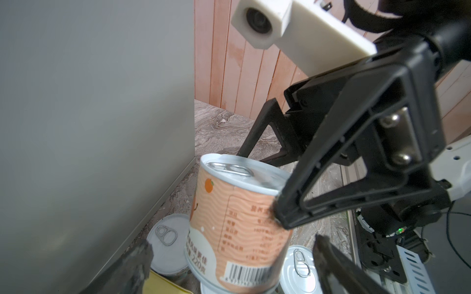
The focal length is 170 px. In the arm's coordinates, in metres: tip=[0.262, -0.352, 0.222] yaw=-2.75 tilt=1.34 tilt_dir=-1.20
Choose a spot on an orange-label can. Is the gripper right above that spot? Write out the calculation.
Orange-label can: at (240, 216)
Spot straight below the gripper: (229, 246)
Offset right in the image ≈ 0.004 m
Offset up in the image ≈ 0.007 m
Image right, in the arm's axes = (cos(yaw), sin(yaw)) = (cos(-2.75), sin(-2.75)) = (-0.924, -0.382)
Image up, in the arm's axes = (-sin(yaw), cos(yaw)) = (0.382, -0.924)
Move = offset right × image right + offset up × image up = 0.004 × (-0.924, -0.382) + 0.007 × (0.382, -0.924) = (-0.001, -0.008) m
New position = tip + move = (0.262, -0.352) + (-0.001, -0.008) = (0.261, -0.360) m
Length of the move = √((-0.001)² + (-0.008)²) = 0.008 m
Lined up (within 0.02 m)? 0.008 < 0.02, so yes
